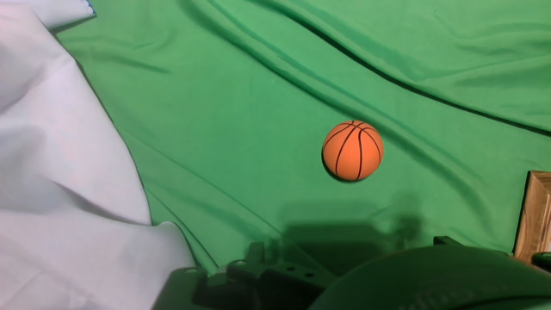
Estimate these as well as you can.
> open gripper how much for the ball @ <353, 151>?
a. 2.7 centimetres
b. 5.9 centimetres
b.
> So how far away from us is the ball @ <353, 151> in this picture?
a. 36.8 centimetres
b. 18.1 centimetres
a.
